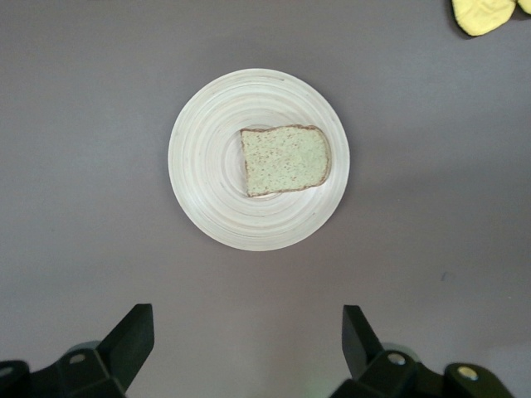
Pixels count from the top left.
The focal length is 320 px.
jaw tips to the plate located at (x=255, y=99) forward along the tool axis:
38.7 cm
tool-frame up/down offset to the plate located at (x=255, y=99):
up 20.1 cm
